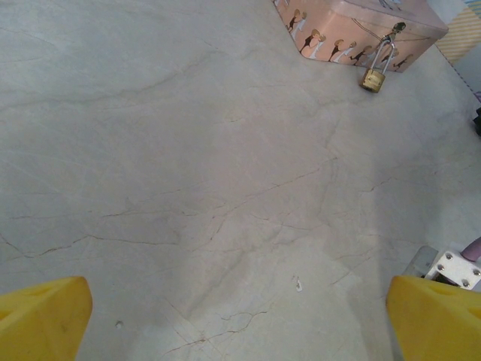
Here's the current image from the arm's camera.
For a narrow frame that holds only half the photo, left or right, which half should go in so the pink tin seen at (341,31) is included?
Right.

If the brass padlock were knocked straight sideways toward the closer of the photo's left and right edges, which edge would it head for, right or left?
Right.

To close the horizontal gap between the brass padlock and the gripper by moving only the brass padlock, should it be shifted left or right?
Left.

